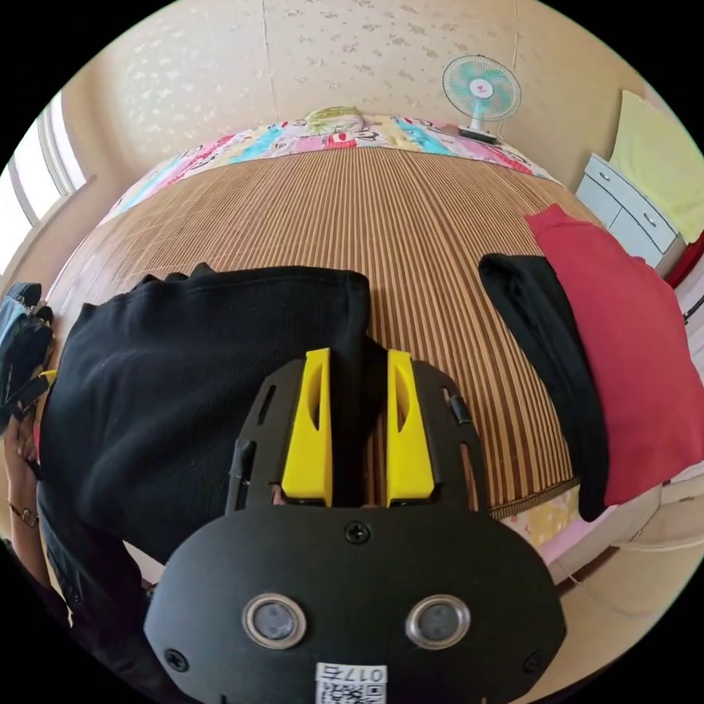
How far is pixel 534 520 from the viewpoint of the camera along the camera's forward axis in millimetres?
149

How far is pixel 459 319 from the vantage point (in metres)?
0.26

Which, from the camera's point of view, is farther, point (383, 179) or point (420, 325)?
point (383, 179)

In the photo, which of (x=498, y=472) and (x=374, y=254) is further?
(x=374, y=254)

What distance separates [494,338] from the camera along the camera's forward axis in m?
0.25

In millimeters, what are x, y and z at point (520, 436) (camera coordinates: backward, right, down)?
(-194, 183, 90)

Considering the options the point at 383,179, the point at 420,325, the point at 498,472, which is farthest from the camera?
the point at 383,179

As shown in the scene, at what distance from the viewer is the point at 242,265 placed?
326 millimetres

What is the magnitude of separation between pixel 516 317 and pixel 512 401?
0.380 feet

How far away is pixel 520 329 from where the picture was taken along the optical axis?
246 mm

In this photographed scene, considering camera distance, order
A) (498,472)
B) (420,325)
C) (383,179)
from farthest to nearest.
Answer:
(383,179) → (420,325) → (498,472)

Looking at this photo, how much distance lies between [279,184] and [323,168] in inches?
5.67

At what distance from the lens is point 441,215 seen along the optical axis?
1.260 feet

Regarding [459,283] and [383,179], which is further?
[383,179]

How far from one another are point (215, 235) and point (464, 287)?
474 millimetres

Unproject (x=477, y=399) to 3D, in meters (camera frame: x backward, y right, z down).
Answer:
(-0.216, 0.135, 0.050)

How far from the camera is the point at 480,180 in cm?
50.0

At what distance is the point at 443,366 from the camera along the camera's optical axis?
23.4 centimetres

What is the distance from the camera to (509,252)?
13.23 inches

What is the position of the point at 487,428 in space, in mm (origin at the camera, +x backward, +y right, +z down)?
(-200, 140, 79)

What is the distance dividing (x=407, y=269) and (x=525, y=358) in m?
0.20

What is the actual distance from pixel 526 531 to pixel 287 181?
2.638ft

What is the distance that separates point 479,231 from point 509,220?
5.31 inches
